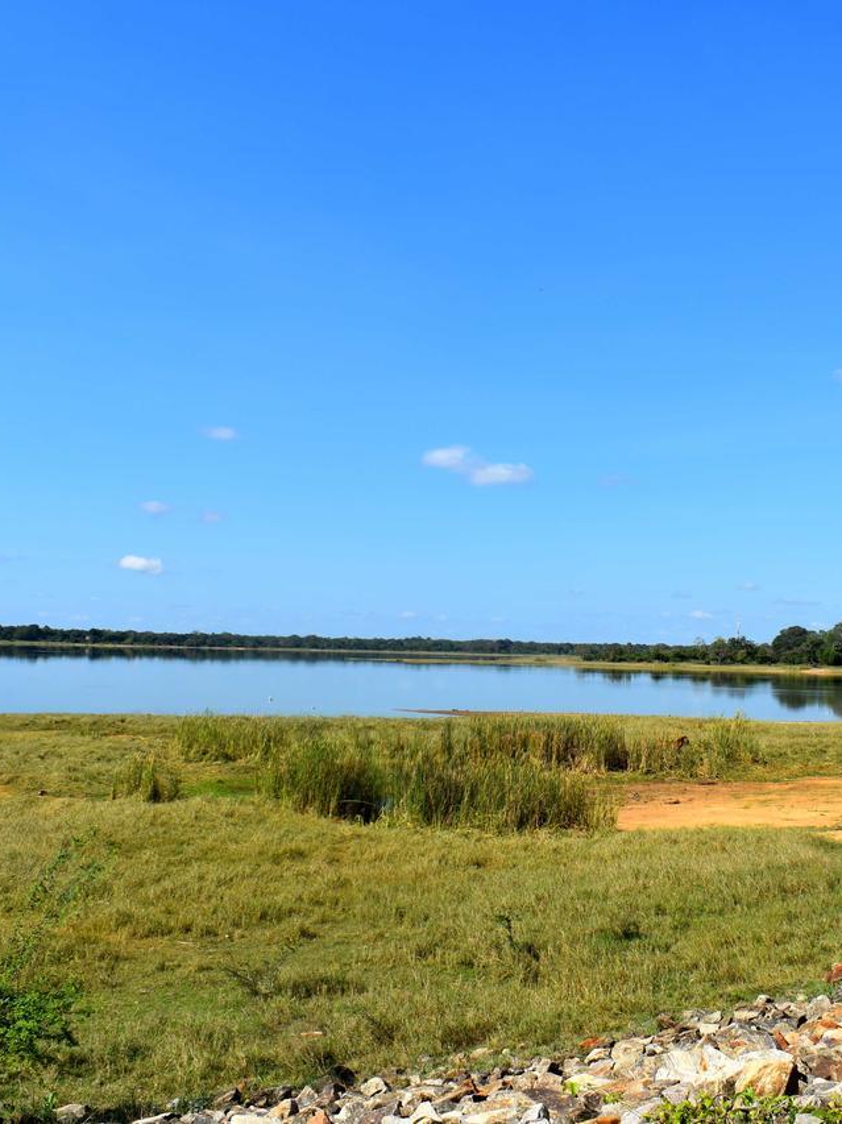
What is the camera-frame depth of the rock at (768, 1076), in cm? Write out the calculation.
Edge pixels: (735, 1073), (794, 1072)
Real size across the view ≈ 28.4 cm
Size in the image = sqrt((794 - 735)^2 + (1073 - 1072)^2) = 59 px
Focal length ≈ 980 px
Distance from the camera = focal length * real size / size in the image = 980 * 28.4 / 59 = 471.7 cm
